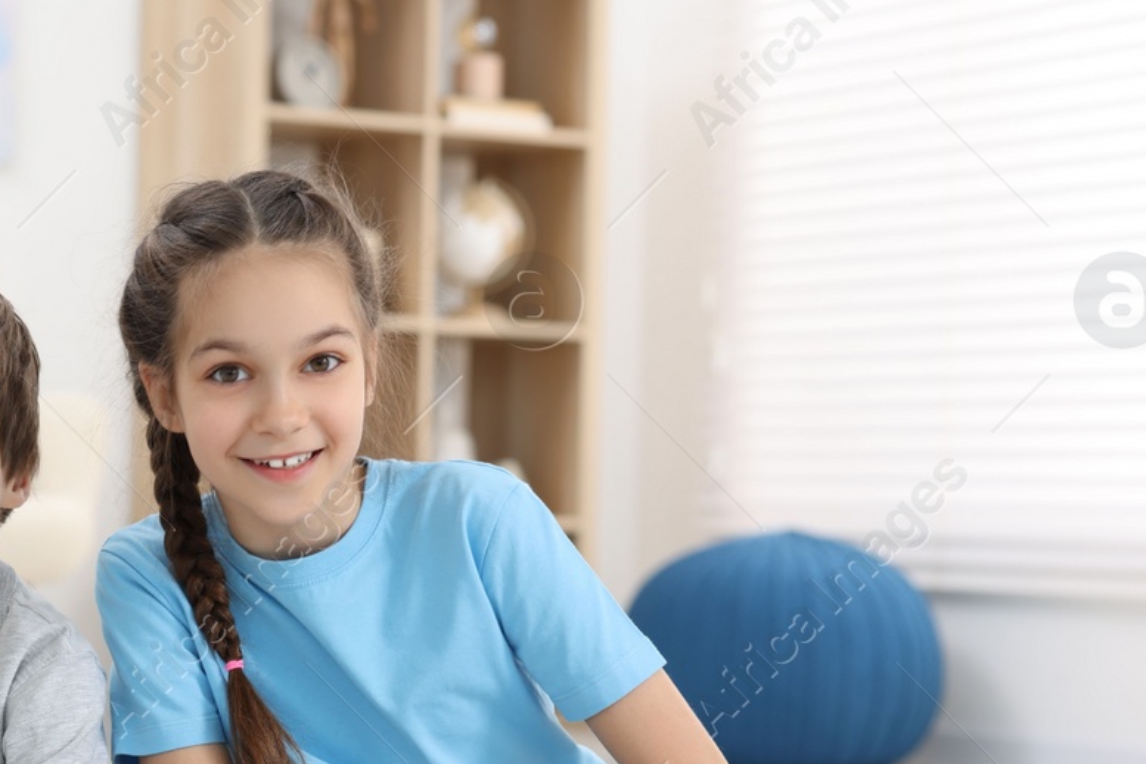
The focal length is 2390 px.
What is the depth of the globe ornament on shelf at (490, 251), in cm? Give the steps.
Edges: (476, 179), (476, 308)
Real span ≈ 21.7 cm
Apparent span = 308 - 179 = 129 px
Distance = focal length × real span / apparent span = 2390 × 21.7 / 129 = 402.0 cm
